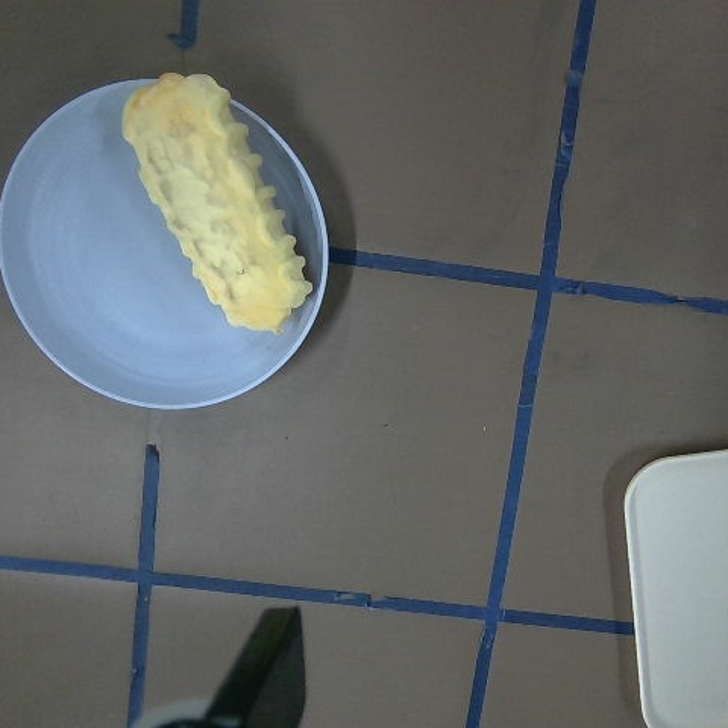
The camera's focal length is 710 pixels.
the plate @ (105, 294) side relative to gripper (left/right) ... Left
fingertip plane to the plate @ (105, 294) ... 30 centimeters
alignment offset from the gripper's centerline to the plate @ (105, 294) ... Left: 24 centimeters; up: 7 centimeters
